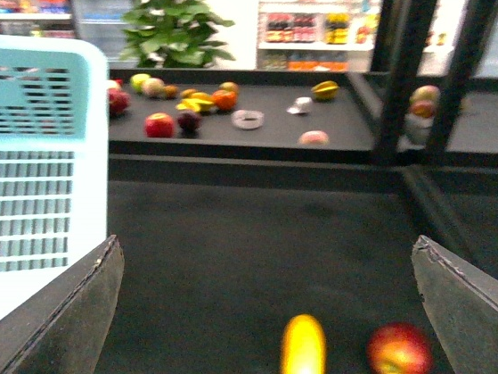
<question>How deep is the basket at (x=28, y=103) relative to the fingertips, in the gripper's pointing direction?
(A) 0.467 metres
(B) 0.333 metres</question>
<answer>(B) 0.333 metres</answer>
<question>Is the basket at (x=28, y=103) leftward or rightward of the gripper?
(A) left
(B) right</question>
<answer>(A) left</answer>
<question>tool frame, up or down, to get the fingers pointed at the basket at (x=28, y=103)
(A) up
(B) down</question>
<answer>(B) down</answer>
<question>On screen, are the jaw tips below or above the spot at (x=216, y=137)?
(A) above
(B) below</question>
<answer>(B) below</answer>
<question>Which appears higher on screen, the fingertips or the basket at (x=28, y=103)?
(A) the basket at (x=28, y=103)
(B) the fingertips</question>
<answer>(A) the basket at (x=28, y=103)</answer>
